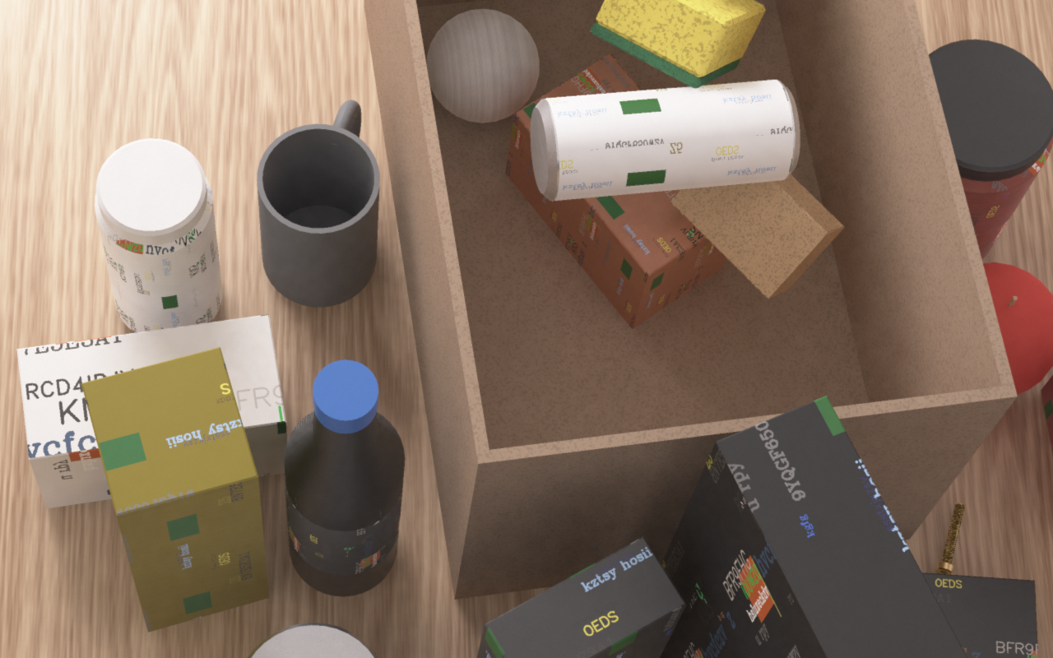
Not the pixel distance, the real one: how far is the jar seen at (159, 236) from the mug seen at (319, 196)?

0.17 meters

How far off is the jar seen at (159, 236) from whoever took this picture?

1.17 meters

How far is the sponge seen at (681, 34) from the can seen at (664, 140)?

0.06 meters

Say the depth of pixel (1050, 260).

1.36 meters

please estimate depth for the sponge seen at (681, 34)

1.17 meters

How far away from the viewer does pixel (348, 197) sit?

1.31 meters

